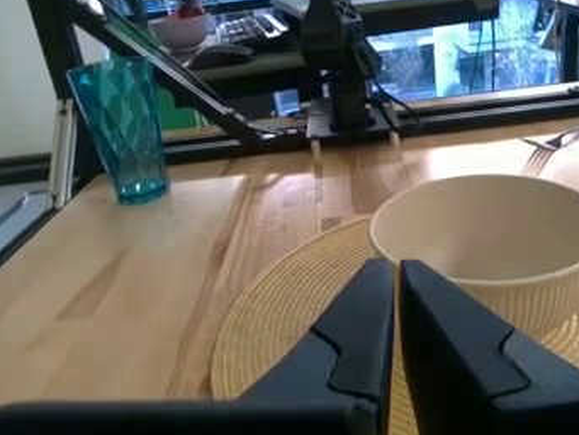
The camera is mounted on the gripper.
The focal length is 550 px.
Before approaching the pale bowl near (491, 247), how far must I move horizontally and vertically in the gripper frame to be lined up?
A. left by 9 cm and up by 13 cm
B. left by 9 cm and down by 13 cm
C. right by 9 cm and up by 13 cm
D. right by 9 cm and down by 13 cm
D.
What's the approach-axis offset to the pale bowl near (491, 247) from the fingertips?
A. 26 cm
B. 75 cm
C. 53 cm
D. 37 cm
A.
